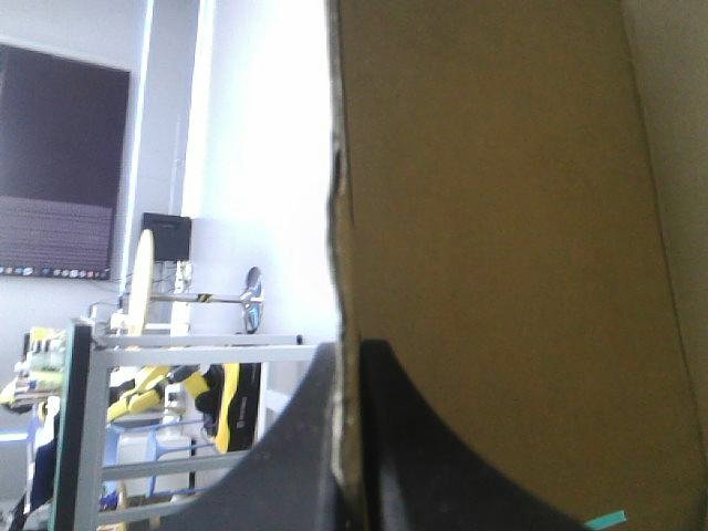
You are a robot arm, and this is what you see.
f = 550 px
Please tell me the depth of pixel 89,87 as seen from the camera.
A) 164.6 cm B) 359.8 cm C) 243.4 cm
B)

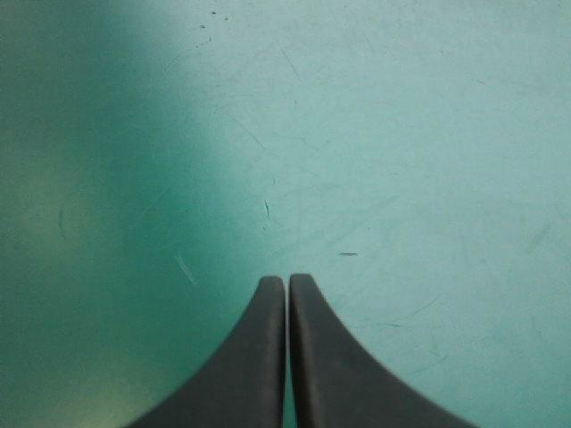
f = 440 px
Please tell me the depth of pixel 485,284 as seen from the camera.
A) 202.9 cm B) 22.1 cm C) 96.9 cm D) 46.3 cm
B)

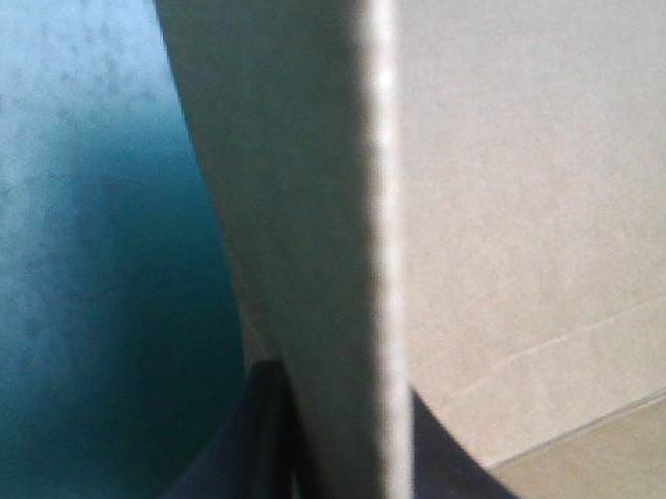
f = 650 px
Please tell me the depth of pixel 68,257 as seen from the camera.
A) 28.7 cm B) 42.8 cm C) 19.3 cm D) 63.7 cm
C)

